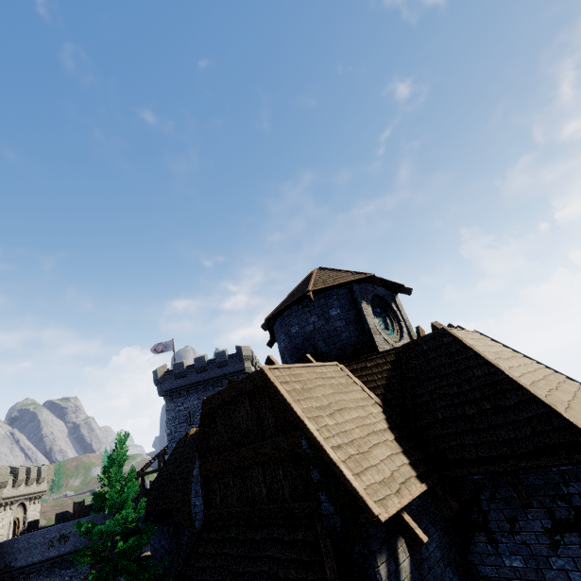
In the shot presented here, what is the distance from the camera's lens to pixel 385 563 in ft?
16.0

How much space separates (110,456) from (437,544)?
1525 centimetres

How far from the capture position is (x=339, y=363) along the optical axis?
9.53 metres

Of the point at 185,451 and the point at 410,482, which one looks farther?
the point at 185,451

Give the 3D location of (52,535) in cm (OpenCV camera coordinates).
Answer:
(-2436, 2524, 3043)

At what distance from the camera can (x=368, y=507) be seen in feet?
16.2

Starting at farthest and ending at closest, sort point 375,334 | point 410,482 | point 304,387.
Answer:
point 375,334, point 304,387, point 410,482

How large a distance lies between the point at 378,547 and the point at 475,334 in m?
7.45

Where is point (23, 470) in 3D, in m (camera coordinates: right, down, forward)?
(-30.33, 20.70, 33.76)

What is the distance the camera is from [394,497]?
5.42 metres

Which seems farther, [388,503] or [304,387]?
[304,387]

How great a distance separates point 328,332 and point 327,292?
148cm

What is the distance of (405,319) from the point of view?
12.6 m

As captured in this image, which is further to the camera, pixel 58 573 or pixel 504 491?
pixel 58 573

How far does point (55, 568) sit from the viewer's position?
97.3ft

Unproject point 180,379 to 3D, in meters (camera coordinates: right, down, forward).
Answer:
(-12.86, 10.66, 35.20)

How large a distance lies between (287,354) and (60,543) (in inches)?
1486

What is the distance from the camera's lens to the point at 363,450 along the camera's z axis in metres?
6.20

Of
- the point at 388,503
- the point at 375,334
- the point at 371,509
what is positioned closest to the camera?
the point at 371,509

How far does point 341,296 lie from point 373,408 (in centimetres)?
422

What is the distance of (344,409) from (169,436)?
32482mm

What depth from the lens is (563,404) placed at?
20.5 feet

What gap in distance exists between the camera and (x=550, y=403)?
19.0 ft
